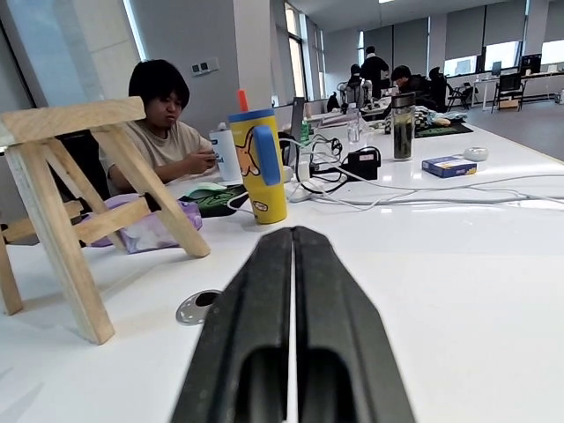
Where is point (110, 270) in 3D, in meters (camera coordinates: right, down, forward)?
(-0.287, 0.075, 0.440)

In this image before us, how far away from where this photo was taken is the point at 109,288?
39.0cm

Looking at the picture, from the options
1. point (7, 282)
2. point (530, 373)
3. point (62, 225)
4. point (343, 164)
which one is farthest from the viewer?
point (343, 164)

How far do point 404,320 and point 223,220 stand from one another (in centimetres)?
42.8

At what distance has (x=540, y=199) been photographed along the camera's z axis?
0.429 m

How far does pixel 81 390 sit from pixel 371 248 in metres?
0.356

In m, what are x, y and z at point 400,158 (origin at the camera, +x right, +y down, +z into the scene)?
(0.346, -0.201, 0.802)

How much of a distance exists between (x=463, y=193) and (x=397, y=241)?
0.228 meters

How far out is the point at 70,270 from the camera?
25.7 centimetres

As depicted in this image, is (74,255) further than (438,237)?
No

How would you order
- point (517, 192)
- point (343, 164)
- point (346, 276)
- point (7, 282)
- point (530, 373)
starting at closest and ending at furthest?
point (346, 276) → point (530, 373) → point (7, 282) → point (517, 192) → point (343, 164)

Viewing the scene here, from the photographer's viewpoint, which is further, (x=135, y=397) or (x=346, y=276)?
(x=135, y=397)

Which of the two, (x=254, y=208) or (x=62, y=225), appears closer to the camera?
(x=62, y=225)

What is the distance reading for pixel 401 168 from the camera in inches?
28.81

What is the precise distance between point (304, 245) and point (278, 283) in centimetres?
1.8

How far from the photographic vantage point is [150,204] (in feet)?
1.170

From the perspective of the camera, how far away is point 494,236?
356 mm

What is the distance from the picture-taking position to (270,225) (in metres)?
0.525

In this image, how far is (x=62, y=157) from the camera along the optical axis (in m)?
0.377

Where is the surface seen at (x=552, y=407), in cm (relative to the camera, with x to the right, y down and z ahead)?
(17.2, 11.7, 16.5)

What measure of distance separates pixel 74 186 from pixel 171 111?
0.824 meters

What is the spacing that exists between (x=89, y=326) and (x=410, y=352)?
31.1 cm

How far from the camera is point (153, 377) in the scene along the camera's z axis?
0.775 ft
